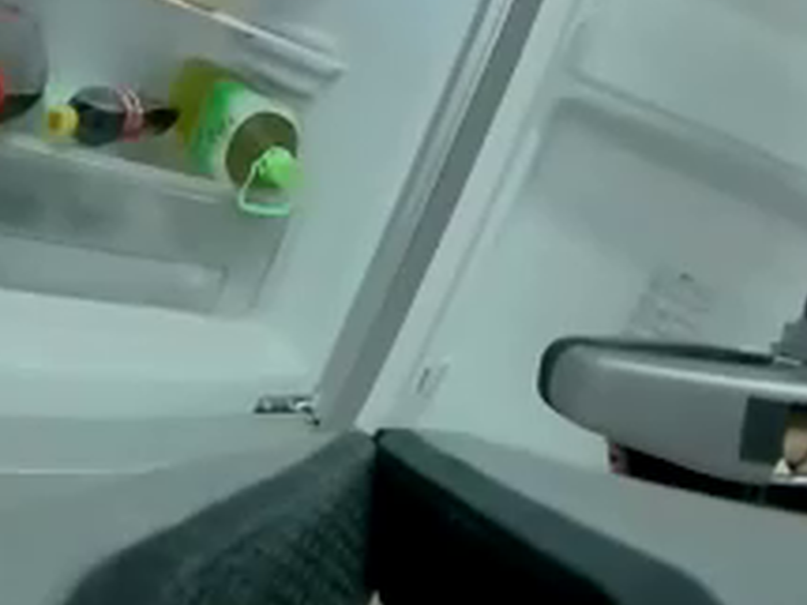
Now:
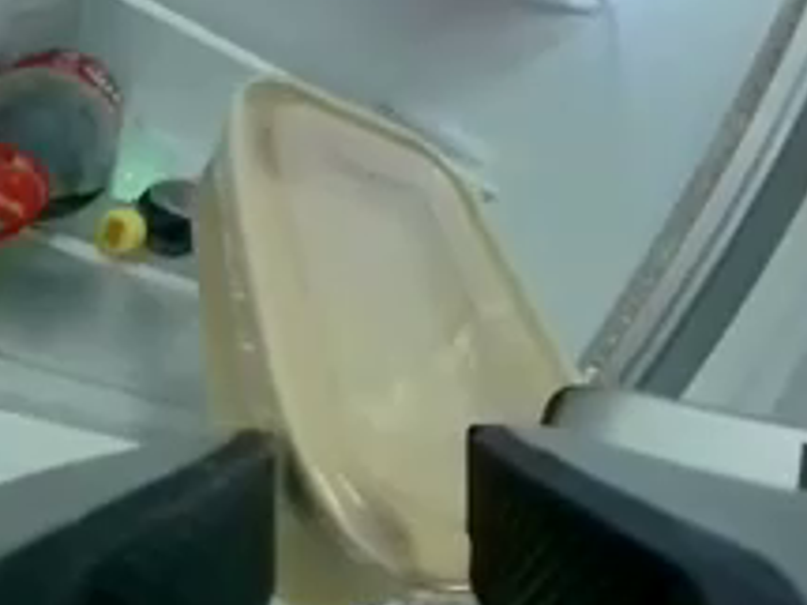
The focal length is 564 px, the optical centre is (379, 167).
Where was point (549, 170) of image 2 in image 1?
[376, 44]
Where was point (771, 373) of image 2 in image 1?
[524, 149]
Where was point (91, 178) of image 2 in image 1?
[34, 83]
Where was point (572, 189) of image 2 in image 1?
[391, 53]
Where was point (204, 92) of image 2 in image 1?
[105, 32]
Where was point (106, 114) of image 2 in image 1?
[36, 38]
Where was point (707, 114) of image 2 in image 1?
out of view
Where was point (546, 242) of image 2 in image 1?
[377, 95]
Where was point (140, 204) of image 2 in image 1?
[72, 103]
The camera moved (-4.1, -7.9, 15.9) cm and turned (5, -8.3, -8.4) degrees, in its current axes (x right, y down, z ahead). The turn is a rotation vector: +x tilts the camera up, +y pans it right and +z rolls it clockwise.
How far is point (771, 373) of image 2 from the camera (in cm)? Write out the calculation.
Match in image 1: (524, 149)
Lens distortion: too large to triangulate
Depth: about 28.8 cm
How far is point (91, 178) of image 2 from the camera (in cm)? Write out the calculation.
Match in image 1: (34, 83)
Lens distortion: too large to triangulate
Depth: about 34.3 cm
